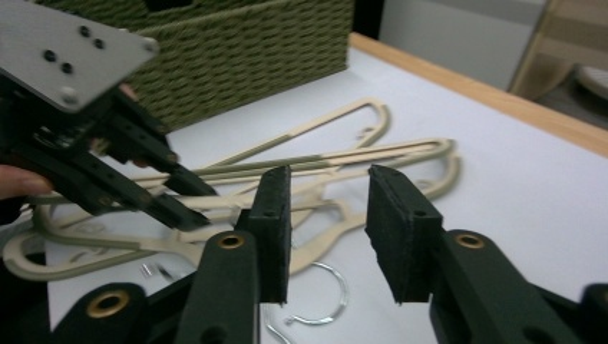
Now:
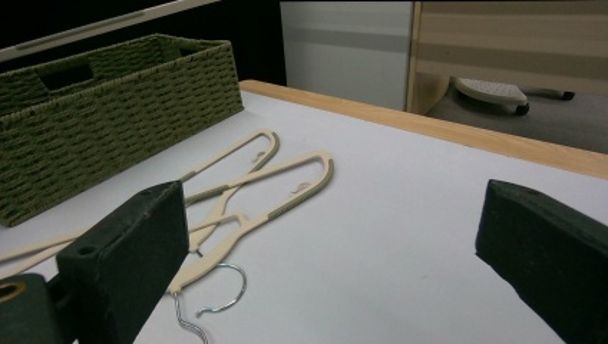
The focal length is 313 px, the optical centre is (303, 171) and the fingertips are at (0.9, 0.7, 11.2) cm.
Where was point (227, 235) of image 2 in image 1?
[326, 227]
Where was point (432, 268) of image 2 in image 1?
out of view
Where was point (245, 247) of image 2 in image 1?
[347, 248]
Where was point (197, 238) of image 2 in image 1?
[292, 222]
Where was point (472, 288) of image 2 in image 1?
out of view
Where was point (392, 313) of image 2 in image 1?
out of view
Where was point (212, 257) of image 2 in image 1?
[309, 251]
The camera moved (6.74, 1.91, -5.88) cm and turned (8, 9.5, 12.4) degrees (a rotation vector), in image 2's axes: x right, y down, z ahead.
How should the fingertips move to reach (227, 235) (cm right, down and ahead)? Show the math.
Match in image 1: (326, 227)
Lens distortion: small
Corrected for the turn = (326, 227) rotated by (-8, -9.5, -12.4) degrees = (291, 272)
Disparity in x = 291 - 227 = 64 px
Pixels from centre = 291 - 303 = -12 px
Depth = (focal length * move right - pixels from centre * move ahead) / disparity = (313 * 6.74 - (-12) * (-5.88)) / 64 = (2109.62 - 70.56) / 64 = 2039.06 / 64 = 31.9 cm
Right of the camera = (x - centre x) * depth / focal length = (227 - 303) * 31.9 / 313 = -7.7 cm
Down from the camera = (y - centre y) * depth / focal length = (235 - 171) * 31.9 / 313 = 6.5 cm
Offset = (right, down, depth) - fingertips = (-7.7, 6.5, 31.9) - (0.9, 0.7, 11.2) = (-8.6, 5.8, 20.7) cm
Would closing now pinch that exact spot? no
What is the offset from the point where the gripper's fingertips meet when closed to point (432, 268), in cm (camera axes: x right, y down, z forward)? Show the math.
Match in image 1: out of view, so can't triangulate
Estimated depth ~ 26.3 cm
Right of the camera = (x - centre x) * depth / focal length = (432 - 303) * 26.3 / 313 = 10.8 cm
Down from the camera = (y - centre y) * depth / focal length = (268 - 171) * 26.3 / 313 = 8.2 cm
Offset = (right, down, depth) - fingertips = (10.8, 8.2, 26.3) - (0.9, 0.7, 11.2) = (9.9, 7.5, 15.1) cm
Would closing now pinch that exact spot? no
